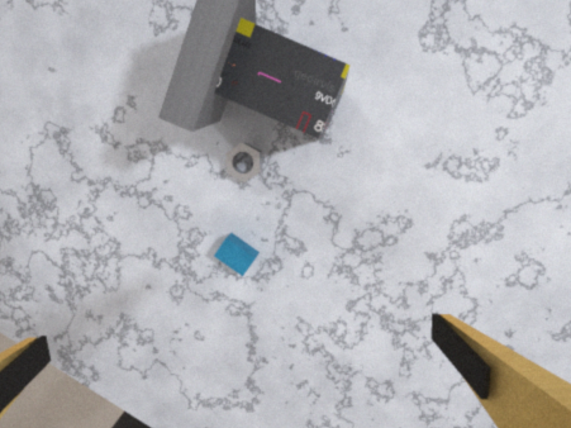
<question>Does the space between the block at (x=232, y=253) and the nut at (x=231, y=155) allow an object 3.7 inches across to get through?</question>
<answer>No.</answer>
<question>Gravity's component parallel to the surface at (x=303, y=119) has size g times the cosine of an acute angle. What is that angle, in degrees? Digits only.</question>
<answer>90</answer>
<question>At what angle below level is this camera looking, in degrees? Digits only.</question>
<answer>78</answer>
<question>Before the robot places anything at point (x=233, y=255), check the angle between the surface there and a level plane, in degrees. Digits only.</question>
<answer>0</answer>
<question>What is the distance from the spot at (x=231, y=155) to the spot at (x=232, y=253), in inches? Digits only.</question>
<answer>3.7</answer>
